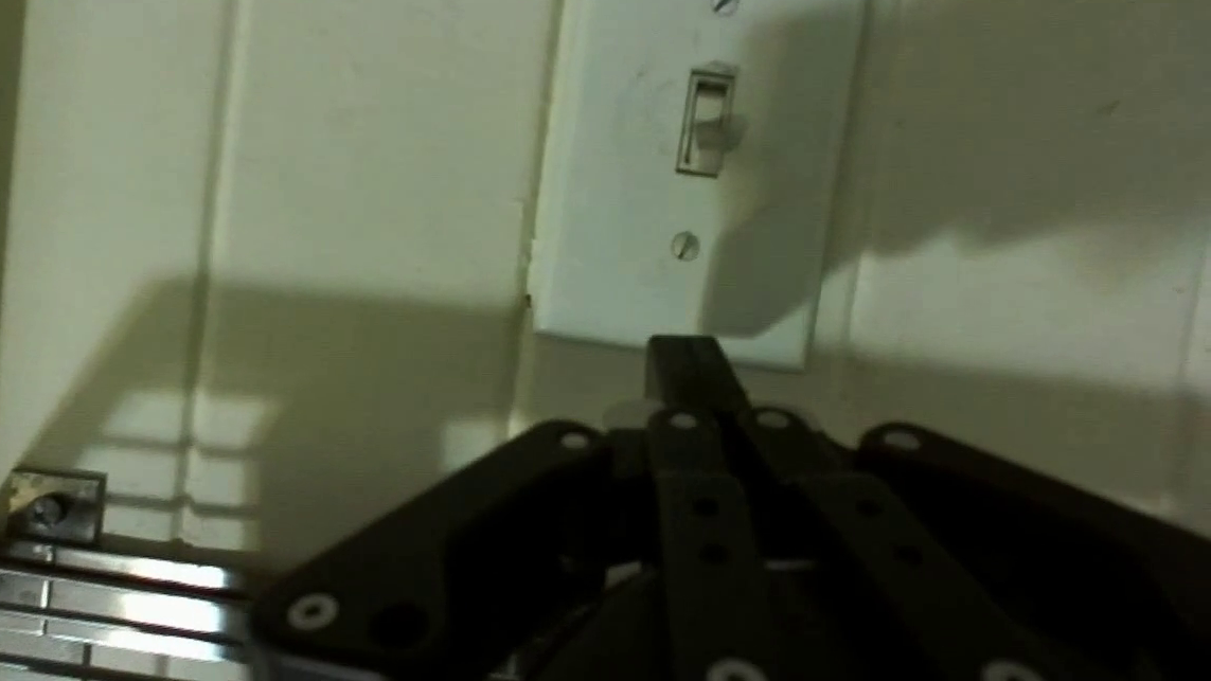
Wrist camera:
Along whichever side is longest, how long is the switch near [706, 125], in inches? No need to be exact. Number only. 1
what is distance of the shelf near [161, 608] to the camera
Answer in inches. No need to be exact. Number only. 8
